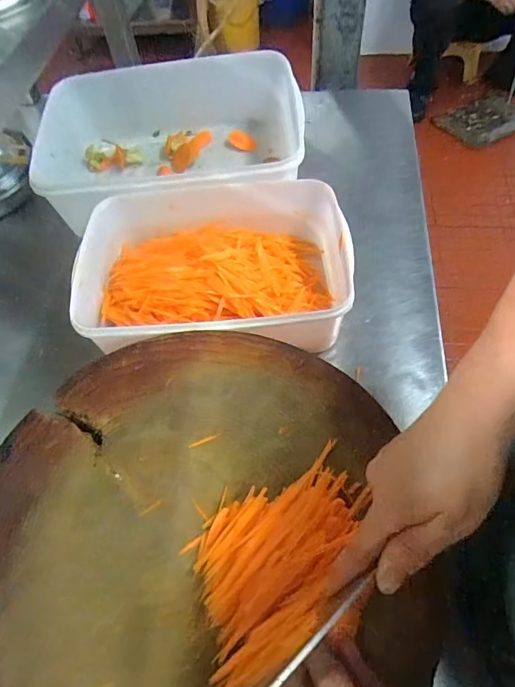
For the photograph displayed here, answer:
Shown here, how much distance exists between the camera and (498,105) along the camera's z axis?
1979 mm

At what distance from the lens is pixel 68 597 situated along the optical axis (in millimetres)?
363

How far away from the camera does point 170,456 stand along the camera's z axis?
16.52 inches

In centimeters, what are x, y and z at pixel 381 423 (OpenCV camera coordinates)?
(11.5, 7.4, 42.0)

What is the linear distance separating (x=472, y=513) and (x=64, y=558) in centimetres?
31.9

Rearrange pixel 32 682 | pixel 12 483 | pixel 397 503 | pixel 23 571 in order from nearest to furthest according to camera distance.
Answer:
1. pixel 397 503
2. pixel 32 682
3. pixel 23 571
4. pixel 12 483

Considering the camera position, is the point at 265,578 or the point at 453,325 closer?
the point at 265,578

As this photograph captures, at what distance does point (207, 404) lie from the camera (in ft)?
1.45

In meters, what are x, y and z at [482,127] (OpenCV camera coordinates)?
(0.941, -0.905, 1.900)

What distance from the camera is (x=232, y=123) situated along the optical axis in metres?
0.81

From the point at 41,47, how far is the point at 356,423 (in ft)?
2.97

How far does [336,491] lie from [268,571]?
84mm

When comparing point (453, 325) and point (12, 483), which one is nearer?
point (12, 483)

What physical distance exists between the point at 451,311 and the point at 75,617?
1.42m

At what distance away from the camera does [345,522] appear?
14.14 inches

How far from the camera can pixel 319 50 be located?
2.944 feet

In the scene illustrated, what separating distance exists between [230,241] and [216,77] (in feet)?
1.02

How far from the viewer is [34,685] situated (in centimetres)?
33.1

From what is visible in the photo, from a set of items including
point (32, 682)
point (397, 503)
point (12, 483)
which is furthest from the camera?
point (12, 483)

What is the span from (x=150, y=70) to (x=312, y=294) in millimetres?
464

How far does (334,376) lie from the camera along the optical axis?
45.2 cm

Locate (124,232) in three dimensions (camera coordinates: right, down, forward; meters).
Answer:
(-0.189, -0.158, 0.646)

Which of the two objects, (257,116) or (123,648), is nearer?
(123,648)
